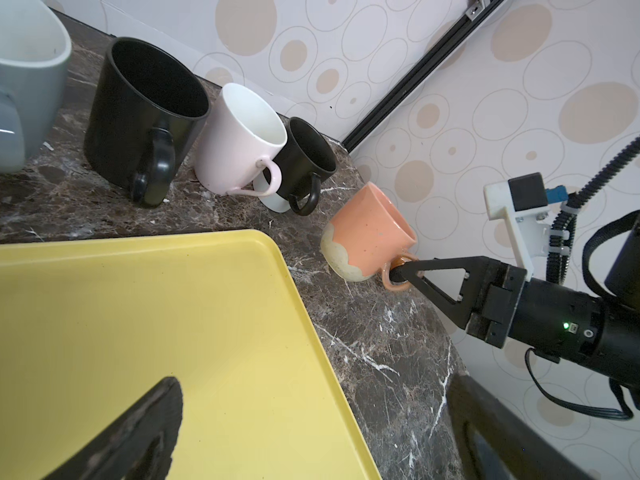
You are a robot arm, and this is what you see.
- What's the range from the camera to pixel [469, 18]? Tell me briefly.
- In camera coordinates, pixel [469, 18] has a depth of 24.1 inches.
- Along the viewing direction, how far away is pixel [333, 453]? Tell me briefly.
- The camera is separated from pixel [333, 453] by 10.5 inches.
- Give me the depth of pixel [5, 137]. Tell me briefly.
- The range from the camera to pixel [5, 137] is 5.3 inches.
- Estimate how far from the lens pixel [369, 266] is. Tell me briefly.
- The estimated depth of pixel [369, 266] from the camera is 12.7 inches.
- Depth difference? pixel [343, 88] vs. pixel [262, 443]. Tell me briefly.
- Pixel [343, 88] sits deeper in the scene than pixel [262, 443], by 17.0 inches.
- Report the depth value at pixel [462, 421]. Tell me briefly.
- Pixel [462, 421] sits 3.3 inches from the camera.
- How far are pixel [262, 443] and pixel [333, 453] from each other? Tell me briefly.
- The Euclidean distance from pixel [262, 443] to pixel [333, 453] measures 3.3 inches.
